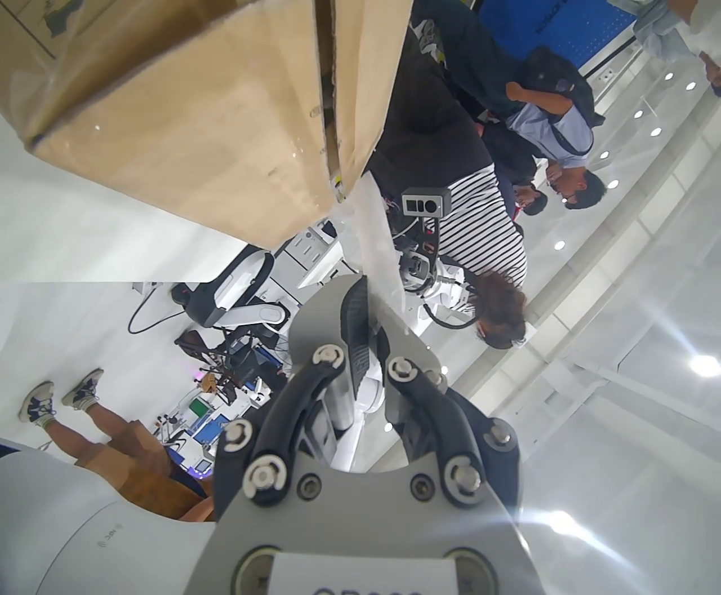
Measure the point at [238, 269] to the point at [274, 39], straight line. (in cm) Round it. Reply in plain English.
Best guess: 185 cm.
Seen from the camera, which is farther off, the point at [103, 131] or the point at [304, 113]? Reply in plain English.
The point at [304, 113] lies farther out.
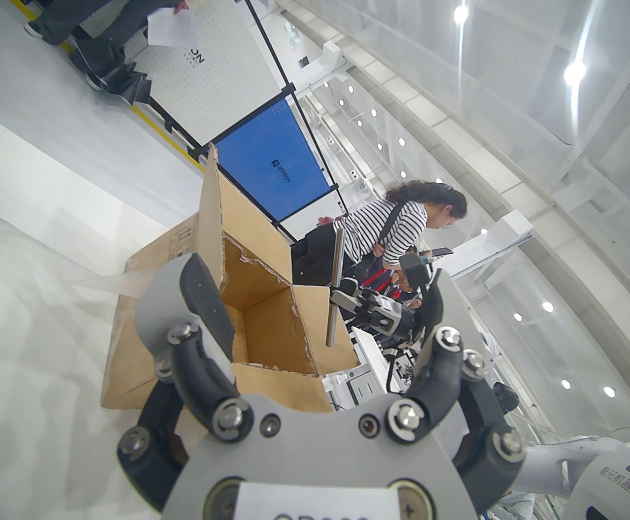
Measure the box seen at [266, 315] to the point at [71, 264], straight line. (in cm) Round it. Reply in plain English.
Best guess: 38 cm.
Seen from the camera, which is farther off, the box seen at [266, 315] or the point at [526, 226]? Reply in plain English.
The point at [526, 226] lies farther out.
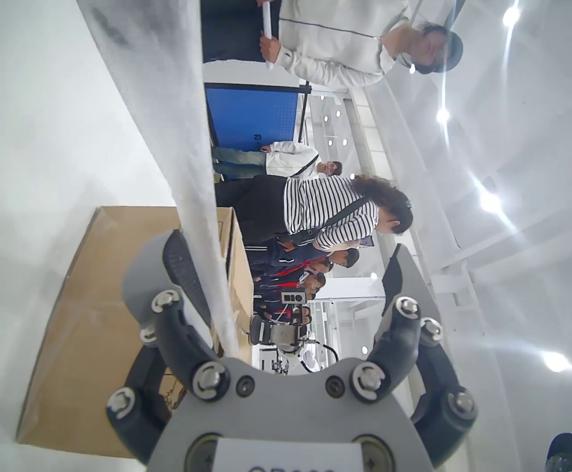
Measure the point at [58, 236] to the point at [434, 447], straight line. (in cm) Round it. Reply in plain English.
Best guess: 31 cm.
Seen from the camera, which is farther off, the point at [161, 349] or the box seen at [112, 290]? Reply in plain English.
The box seen at [112, 290] lies farther out.
